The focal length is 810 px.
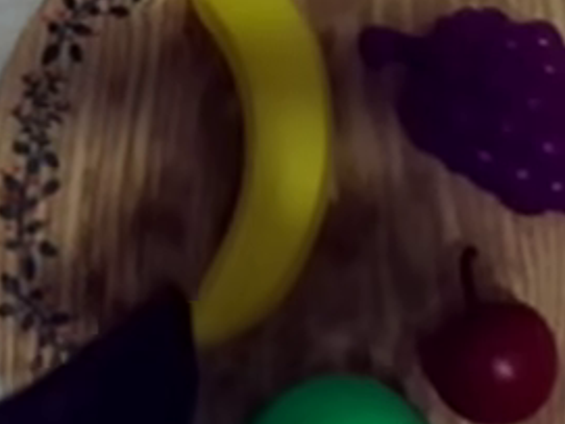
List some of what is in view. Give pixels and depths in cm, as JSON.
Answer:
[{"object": "wooden board", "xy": [105, 163], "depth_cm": 29.6}, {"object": "grapes", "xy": [509, 111], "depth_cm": 27.0}, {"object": "banana", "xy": [272, 143], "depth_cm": 27.4}]

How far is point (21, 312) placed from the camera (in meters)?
0.284

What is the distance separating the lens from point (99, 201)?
29.4 centimetres

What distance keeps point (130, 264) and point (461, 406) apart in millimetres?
129

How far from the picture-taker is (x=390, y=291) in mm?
305

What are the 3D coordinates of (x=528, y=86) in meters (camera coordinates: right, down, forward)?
(0.085, -0.043, 0.270)

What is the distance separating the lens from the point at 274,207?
0.271 metres

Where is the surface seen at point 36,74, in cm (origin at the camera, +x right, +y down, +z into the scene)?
(-9.3, -5.0, 29.2)

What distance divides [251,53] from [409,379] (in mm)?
134

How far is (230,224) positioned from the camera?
11.91 inches

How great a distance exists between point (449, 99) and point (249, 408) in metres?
0.134

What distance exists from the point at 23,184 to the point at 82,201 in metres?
0.023

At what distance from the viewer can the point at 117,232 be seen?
0.967 ft

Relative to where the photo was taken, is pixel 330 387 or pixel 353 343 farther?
pixel 353 343

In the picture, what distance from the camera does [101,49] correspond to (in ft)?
0.975

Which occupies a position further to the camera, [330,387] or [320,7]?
[320,7]

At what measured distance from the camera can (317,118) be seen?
274 millimetres
